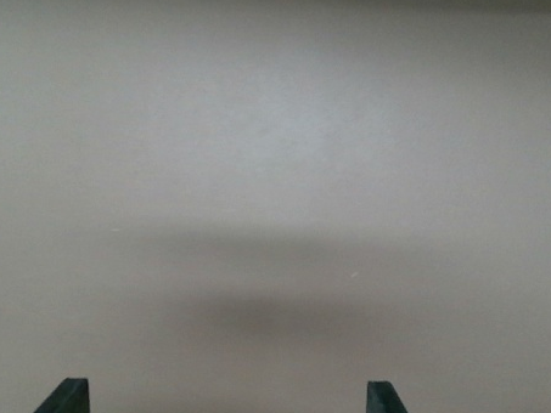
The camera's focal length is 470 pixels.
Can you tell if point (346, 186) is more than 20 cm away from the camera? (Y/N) Y
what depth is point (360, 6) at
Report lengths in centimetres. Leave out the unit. 51
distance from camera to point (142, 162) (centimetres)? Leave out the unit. 53
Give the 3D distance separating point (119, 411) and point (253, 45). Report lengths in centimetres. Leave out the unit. 45
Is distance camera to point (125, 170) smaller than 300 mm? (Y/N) N
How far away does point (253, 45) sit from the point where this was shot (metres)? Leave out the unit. 0.51
